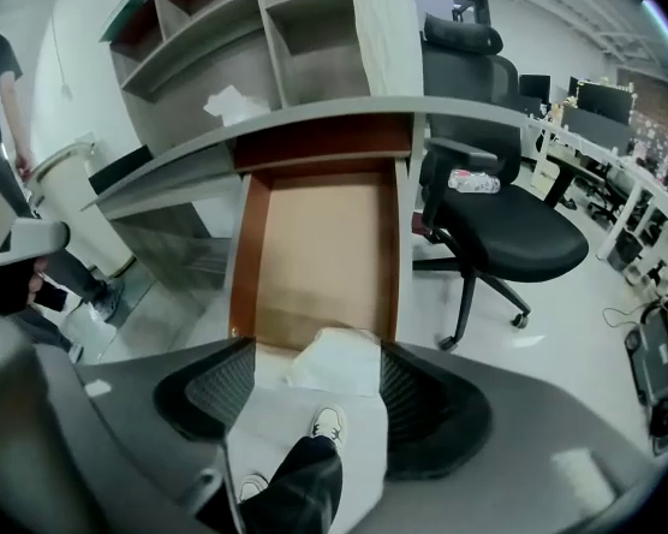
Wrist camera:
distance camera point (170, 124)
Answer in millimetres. 426
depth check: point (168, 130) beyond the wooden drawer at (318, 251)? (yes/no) Yes
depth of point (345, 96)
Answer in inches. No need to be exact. 15
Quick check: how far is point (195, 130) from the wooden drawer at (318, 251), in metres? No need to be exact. 0.72
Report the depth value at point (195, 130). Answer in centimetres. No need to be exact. 46
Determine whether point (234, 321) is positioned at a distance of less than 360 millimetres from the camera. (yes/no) Yes
